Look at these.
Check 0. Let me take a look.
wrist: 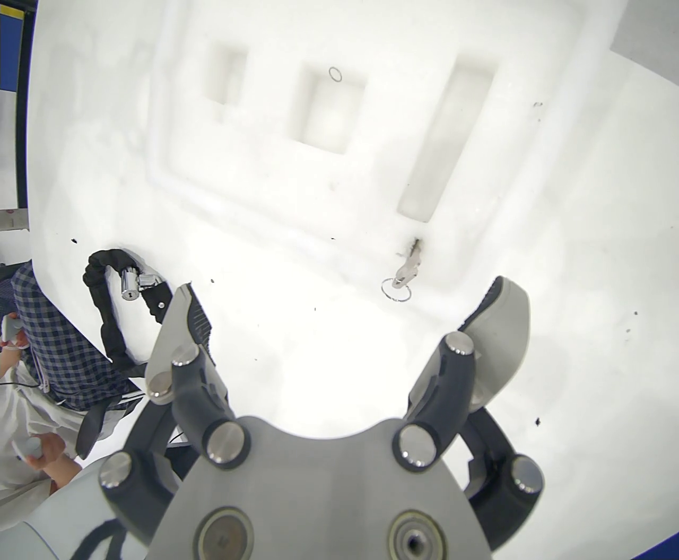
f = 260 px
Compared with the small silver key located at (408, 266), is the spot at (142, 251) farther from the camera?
yes

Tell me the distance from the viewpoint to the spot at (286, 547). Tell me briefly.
Close to 43 mm.

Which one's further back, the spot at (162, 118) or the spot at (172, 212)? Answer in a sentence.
The spot at (172, 212) is further.

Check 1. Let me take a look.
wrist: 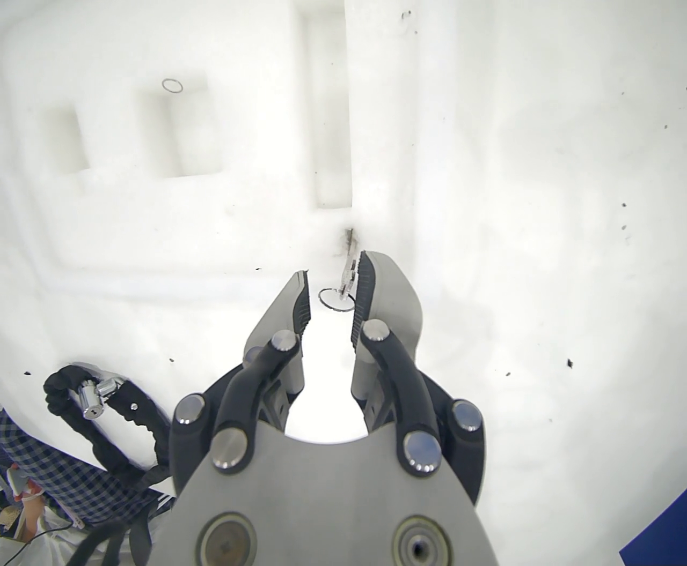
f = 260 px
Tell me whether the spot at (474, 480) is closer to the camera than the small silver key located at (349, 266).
yes

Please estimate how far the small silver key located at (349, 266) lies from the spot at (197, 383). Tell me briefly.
Approximately 226 mm.

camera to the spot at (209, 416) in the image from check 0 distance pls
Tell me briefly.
67 mm from the camera.

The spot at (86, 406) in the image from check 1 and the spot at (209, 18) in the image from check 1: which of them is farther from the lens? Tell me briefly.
Probably the spot at (86, 406) in the image from check 1.

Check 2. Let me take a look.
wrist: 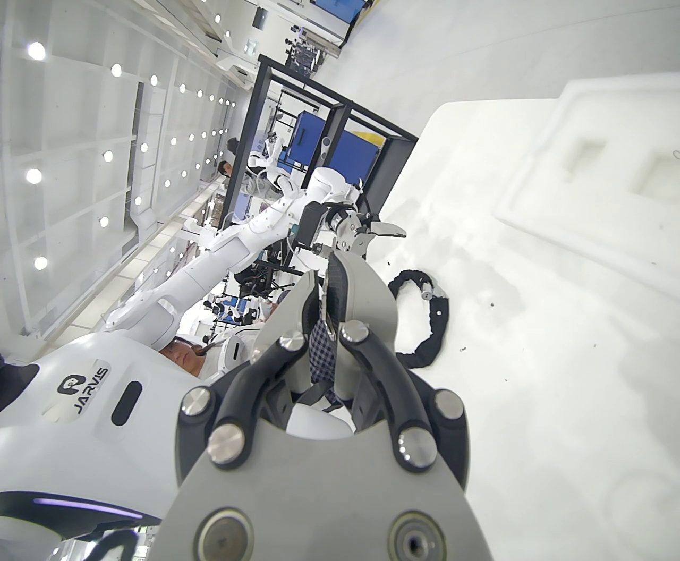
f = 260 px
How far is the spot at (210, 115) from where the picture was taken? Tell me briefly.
Estimated at 5764 mm.

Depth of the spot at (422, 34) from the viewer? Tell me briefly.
Depth: 2123 mm.

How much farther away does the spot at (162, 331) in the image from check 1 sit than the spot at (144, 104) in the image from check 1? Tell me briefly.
Looks like 110 mm.

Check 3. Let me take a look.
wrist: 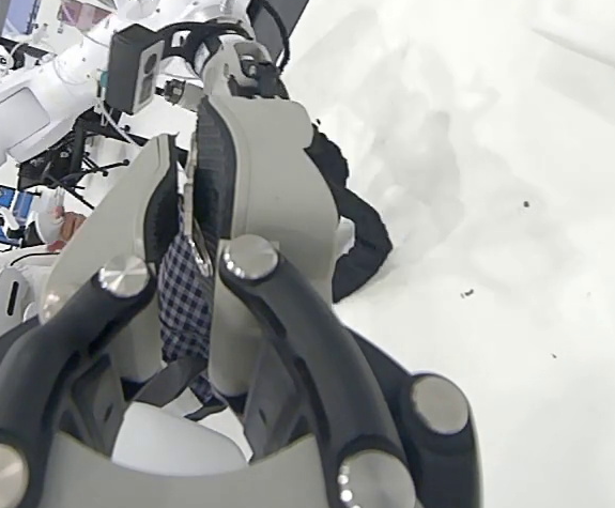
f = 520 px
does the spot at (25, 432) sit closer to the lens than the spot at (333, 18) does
yes

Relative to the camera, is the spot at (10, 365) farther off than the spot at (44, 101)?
no

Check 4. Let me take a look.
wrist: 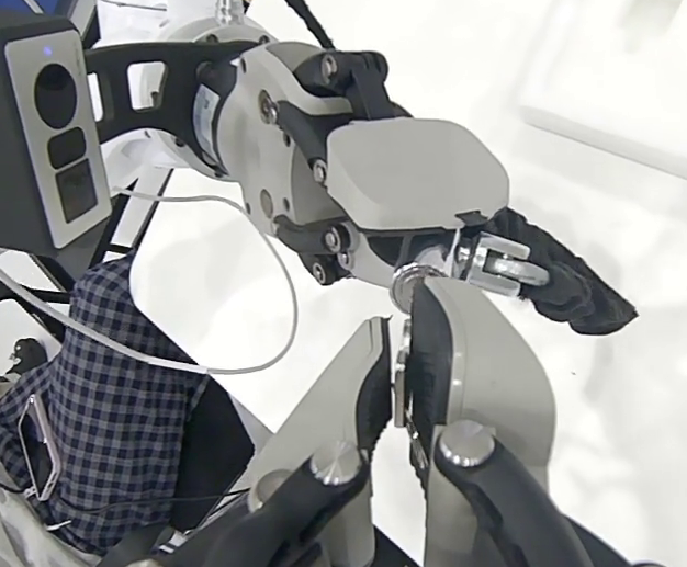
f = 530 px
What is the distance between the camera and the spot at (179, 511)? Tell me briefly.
Around 814 mm.

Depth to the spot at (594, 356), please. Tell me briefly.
Looks like 418 mm.

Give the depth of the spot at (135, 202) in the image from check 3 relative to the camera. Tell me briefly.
103 mm, roughly.

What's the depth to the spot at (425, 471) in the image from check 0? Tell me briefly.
55 mm from the camera.

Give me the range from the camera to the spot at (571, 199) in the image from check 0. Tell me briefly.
Looks like 157 mm.

